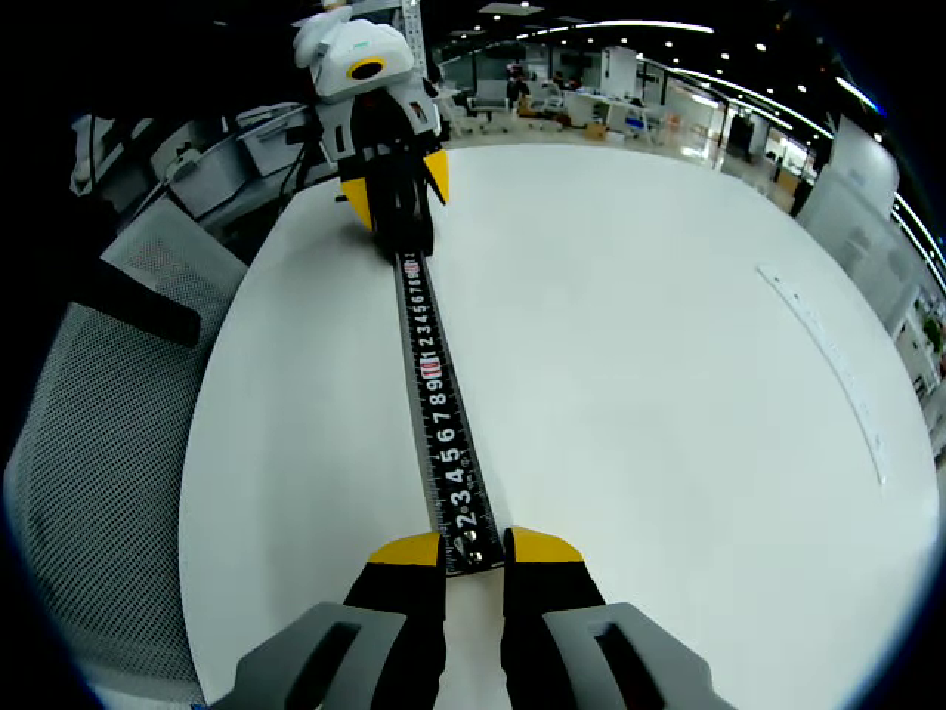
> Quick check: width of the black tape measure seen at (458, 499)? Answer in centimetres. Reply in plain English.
Close to 2.5 cm.
